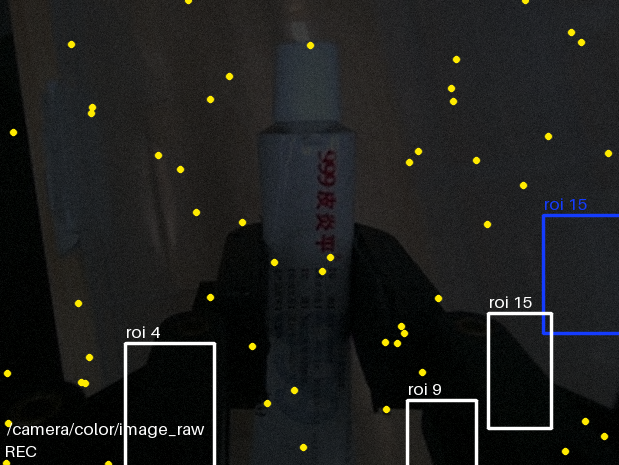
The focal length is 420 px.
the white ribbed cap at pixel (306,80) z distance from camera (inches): 3.6
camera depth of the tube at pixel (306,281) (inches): 3.7
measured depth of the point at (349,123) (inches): 10.4
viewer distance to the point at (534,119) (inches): 10.9
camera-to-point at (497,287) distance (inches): 10.4
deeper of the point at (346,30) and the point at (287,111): point at (346,30)
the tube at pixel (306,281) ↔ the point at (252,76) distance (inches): 8.0
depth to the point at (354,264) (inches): 3.8
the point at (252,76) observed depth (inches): 10.3
